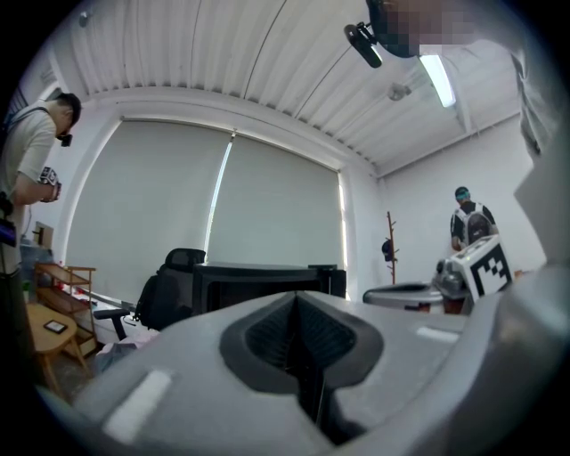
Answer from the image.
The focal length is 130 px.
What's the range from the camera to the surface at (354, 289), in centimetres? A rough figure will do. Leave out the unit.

164

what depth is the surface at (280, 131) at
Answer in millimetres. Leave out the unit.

1500

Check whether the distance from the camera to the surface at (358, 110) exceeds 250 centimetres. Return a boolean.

false

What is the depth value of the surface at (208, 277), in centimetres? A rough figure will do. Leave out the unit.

27

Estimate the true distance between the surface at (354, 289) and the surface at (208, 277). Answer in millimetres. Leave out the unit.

1894

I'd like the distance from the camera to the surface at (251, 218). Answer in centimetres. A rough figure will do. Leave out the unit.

135

